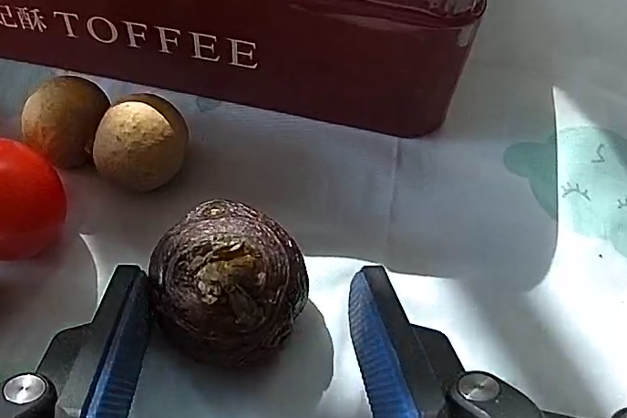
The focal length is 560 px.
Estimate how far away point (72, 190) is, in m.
0.145
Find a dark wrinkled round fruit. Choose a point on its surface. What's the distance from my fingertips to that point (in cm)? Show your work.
Where the fingertips would meet: at (253, 292), depth ≈ 12.9 cm
Dark wrinkled round fruit: at (229, 277), depth ≈ 10.7 cm
Forward = object depth - fingertip depth = 10.7 - 12.9 = -2.2 cm
Right of the fingertips ≈ -0.5 cm
Down from the fingertips ≈ -0.9 cm
Distance = √(forward² + right² + down²) = √((-2.2)² + (-0.5)² + (-0.9)²) = 2.4 cm
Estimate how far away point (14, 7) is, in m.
0.156
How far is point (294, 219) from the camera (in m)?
0.141
